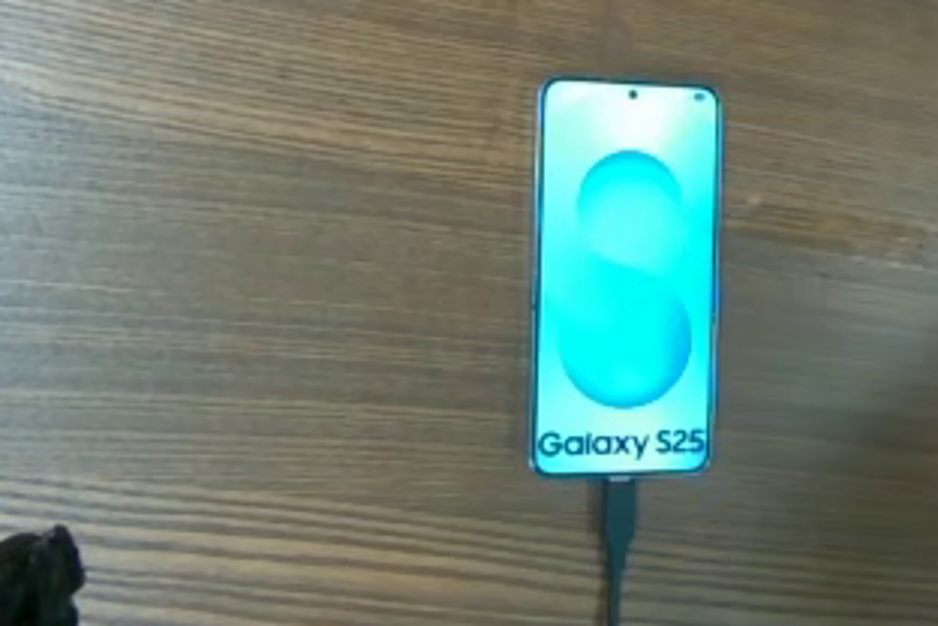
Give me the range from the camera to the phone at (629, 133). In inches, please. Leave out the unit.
14.0

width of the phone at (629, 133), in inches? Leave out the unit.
2.7

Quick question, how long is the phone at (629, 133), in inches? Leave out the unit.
5.7

